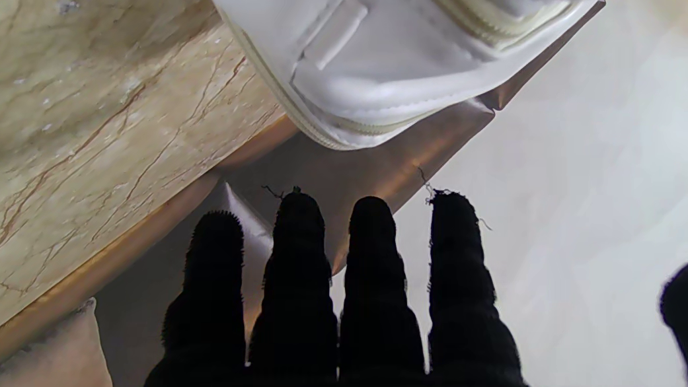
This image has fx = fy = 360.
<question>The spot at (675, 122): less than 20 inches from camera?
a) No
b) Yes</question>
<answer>a</answer>
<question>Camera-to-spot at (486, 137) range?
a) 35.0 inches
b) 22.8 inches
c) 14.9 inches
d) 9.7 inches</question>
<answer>b</answer>
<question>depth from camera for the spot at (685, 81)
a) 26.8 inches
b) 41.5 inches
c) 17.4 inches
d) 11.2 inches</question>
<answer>a</answer>
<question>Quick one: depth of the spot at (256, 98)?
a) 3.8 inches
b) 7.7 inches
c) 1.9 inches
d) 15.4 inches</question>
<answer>d</answer>
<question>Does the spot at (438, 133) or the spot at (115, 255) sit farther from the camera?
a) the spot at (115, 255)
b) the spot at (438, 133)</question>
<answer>b</answer>
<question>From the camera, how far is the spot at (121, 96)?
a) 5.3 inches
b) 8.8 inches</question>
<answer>b</answer>
